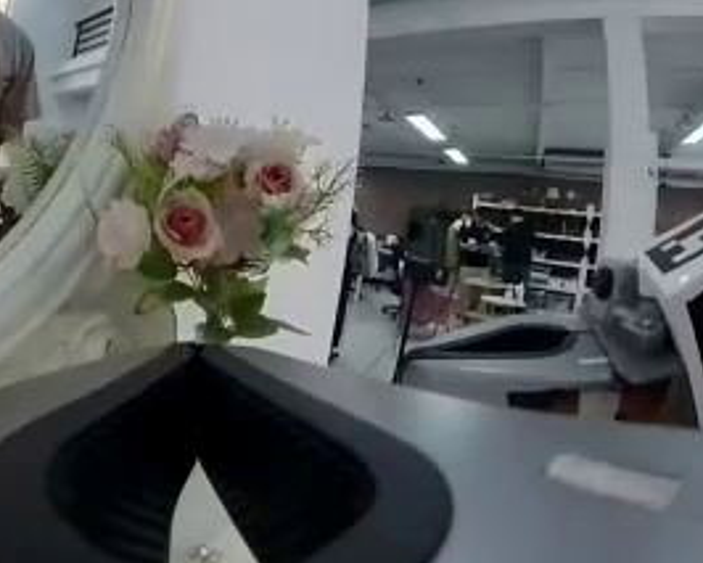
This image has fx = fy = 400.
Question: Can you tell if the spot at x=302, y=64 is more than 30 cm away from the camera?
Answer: yes

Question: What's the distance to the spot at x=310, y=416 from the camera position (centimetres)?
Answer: Its depth is about 8.0 cm.

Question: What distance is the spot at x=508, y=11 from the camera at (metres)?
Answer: 2.263 m, roughly.

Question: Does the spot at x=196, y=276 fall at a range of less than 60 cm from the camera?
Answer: yes

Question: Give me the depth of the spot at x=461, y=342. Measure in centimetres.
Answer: Its depth is about 24.1 cm.

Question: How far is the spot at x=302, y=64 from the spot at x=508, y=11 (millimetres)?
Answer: That's roughly 2433 mm.

